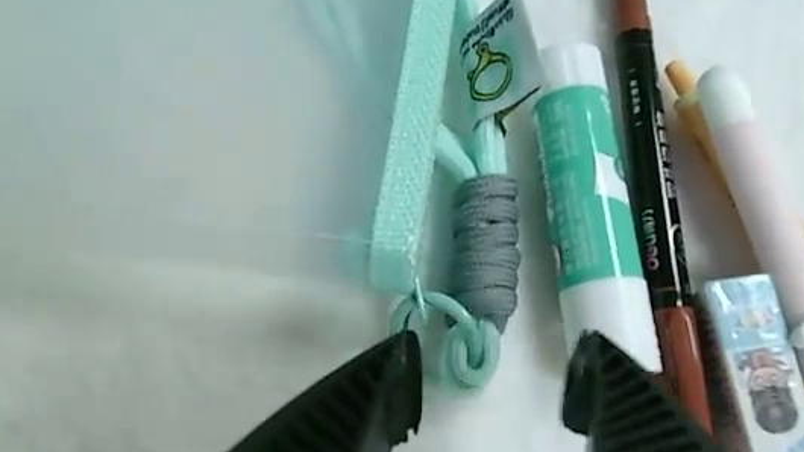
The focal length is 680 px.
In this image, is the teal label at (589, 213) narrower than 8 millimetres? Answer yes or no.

No.

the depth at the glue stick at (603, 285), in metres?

It's about 0.152 metres away.

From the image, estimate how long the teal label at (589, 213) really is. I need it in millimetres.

About 46 millimetres.

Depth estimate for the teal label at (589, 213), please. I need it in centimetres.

It's roughly 15.6 centimetres from the lens.

